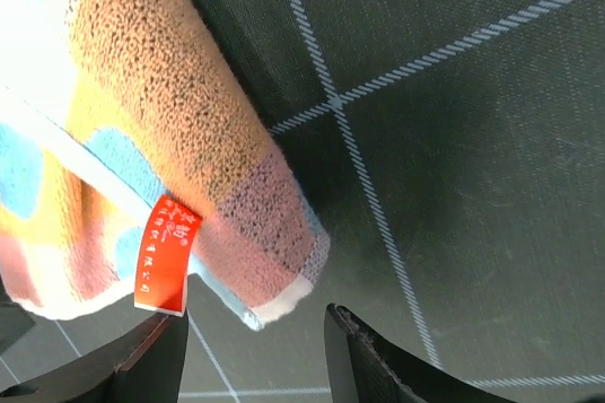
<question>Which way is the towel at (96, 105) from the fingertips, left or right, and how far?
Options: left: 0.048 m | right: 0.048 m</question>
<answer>left: 0.048 m</answer>
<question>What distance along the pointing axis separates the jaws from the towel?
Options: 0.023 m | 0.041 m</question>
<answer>0.041 m</answer>
